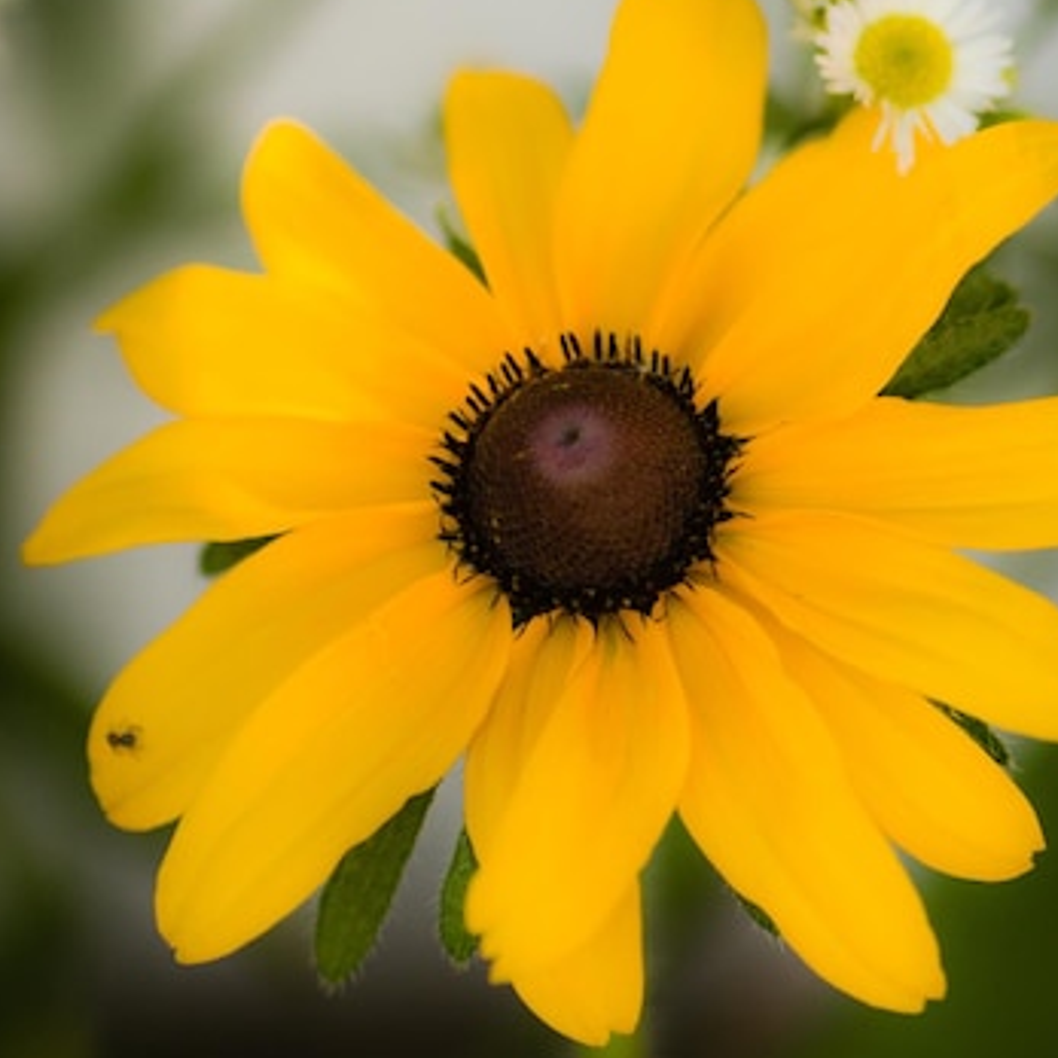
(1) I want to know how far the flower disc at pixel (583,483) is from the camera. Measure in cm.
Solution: 21.3 cm
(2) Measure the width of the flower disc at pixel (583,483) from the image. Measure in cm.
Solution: 1.8 cm
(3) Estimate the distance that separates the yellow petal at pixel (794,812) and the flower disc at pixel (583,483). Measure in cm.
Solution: 2.5 cm
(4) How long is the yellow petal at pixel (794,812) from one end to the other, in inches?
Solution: 1.1 in
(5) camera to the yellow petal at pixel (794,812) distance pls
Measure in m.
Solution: 0.205 m
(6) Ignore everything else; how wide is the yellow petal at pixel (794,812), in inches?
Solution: 0.4 in
